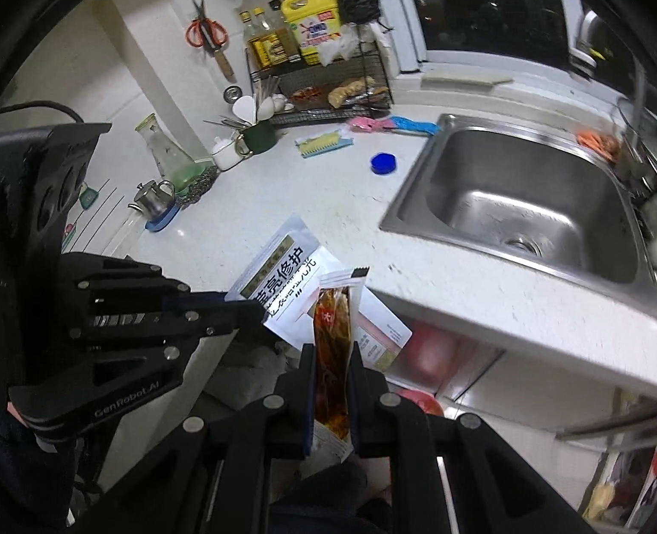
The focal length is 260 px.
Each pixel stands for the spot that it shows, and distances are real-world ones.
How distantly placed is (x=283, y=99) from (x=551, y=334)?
81.8cm

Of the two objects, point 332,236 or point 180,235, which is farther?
point 180,235

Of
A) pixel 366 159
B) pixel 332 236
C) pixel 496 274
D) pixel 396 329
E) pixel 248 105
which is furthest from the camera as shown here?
pixel 248 105

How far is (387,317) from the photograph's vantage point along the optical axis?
0.19 m

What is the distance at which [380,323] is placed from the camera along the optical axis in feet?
0.61

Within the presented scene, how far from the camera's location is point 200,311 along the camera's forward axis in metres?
0.14

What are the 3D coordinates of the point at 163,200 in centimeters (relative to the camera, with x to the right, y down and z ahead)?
(-43.5, -18.1, 57.7)

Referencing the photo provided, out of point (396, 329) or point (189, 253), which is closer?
point (396, 329)

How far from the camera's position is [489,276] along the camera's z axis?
0.853 ft

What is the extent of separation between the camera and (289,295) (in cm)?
15.9

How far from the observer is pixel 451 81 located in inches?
18.15

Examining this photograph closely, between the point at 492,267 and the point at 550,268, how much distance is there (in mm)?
82

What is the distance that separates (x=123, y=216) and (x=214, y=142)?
1.118 ft

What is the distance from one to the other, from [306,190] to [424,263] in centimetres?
26.1

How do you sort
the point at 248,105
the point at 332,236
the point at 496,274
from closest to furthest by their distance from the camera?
the point at 496,274, the point at 332,236, the point at 248,105

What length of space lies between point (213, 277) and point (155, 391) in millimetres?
343

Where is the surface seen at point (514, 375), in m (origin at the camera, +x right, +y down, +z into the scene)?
(0.337, 0.191, 0.354)

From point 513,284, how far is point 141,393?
0.34m

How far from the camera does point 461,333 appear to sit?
26.8 cm

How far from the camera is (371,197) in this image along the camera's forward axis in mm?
395

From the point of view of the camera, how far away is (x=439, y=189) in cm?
44.8

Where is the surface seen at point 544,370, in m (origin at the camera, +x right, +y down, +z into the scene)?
(0.333, 0.153, 0.275)

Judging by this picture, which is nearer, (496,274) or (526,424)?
(496,274)
